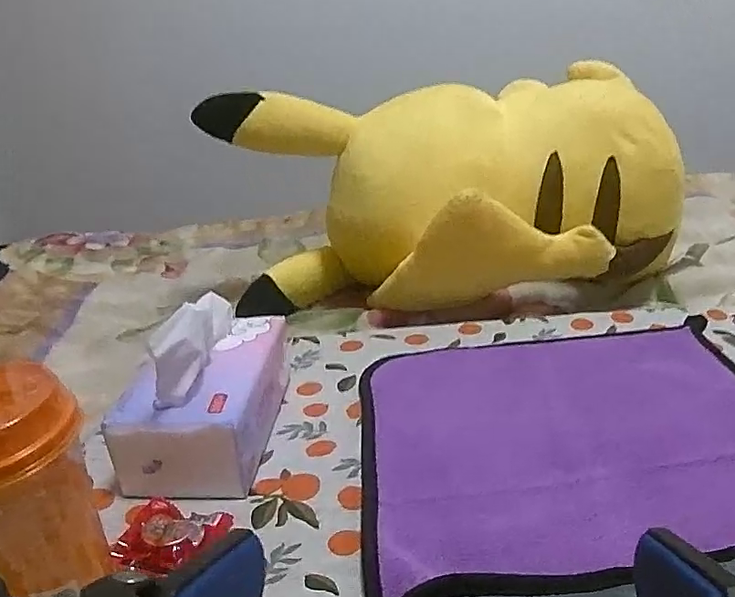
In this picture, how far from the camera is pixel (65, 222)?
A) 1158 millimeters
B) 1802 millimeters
B)
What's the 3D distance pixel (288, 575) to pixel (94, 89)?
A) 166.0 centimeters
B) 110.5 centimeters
A)
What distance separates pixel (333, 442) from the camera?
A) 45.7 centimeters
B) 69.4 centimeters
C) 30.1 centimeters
A)
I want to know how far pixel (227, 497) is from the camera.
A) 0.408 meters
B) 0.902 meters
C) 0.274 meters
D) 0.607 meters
A)
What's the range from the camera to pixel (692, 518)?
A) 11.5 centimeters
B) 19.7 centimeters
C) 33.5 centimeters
C)
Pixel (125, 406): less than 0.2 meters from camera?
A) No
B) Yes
A)
